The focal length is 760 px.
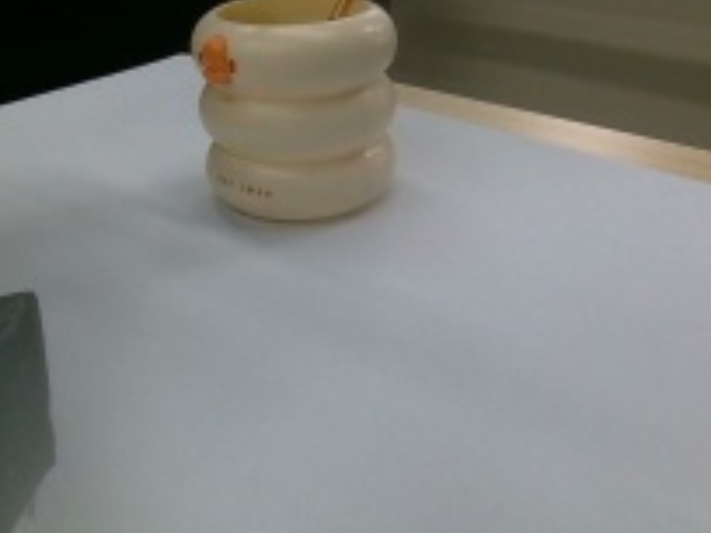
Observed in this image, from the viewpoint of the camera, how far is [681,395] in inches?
10.43

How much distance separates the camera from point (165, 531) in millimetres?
219

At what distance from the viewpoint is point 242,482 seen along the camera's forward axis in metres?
0.235

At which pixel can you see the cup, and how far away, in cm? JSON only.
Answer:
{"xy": [294, 106], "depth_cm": 35.4}

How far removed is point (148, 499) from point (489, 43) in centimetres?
157.3

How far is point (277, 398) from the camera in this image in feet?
0.884

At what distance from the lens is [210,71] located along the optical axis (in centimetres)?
35.2

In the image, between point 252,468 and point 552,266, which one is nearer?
point 252,468

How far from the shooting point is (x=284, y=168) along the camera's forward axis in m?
0.371

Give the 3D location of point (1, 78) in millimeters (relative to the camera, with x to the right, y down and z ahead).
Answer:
(-432, -230, 910)

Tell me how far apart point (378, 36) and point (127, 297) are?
168 mm

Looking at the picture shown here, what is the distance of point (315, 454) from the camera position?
0.245 metres

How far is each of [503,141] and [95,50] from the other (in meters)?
0.713

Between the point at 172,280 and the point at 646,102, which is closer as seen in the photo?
the point at 172,280

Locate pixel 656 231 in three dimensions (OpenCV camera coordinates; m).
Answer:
(0.145, -0.017, 0.369)

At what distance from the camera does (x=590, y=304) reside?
0.315m

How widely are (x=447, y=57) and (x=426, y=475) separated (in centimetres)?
160.5

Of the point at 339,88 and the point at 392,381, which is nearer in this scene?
the point at 392,381
